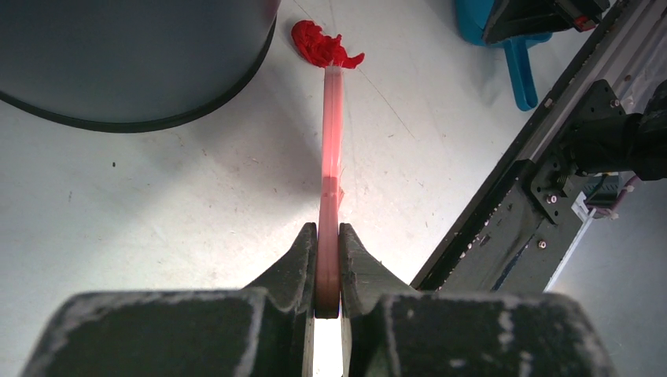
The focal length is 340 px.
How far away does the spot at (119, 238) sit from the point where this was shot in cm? 24.1cm
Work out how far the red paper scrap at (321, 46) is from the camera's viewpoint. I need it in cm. 28.5cm
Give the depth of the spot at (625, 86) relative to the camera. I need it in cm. 45.7cm
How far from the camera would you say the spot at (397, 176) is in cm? 32.7cm
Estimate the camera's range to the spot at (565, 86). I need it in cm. 43.2cm
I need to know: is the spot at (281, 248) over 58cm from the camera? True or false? false
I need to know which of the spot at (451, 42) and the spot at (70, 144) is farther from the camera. the spot at (451, 42)
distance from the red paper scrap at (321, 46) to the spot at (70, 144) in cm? 20.1cm
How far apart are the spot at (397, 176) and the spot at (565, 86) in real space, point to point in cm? 28.6cm
